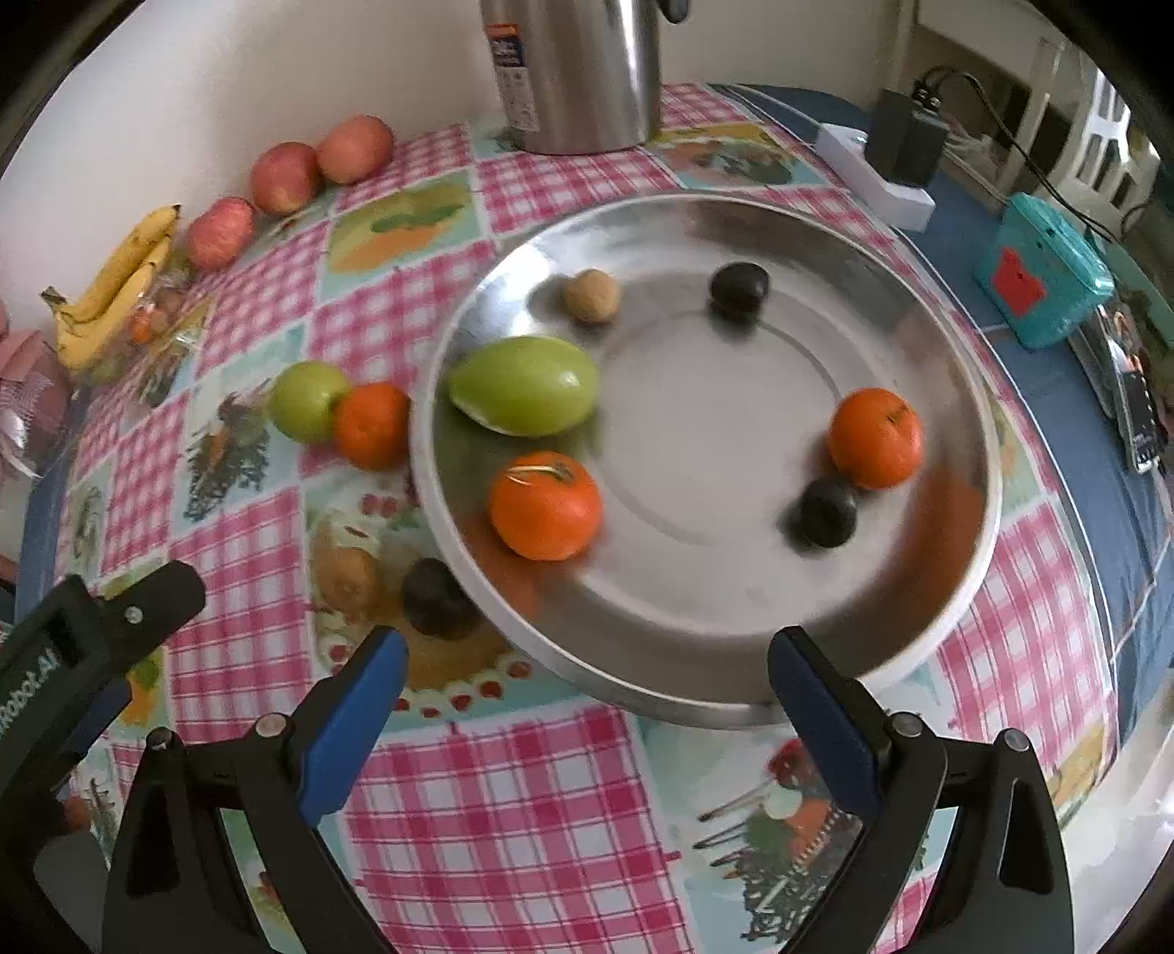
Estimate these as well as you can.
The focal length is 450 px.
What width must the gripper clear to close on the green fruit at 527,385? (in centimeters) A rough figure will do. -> 4 cm
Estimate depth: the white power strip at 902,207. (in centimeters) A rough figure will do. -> 20 cm
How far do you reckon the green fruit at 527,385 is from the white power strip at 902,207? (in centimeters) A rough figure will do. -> 29 cm
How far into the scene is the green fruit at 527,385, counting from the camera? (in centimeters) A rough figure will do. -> 15 cm
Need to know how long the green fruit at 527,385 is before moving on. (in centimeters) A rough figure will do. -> 6 cm
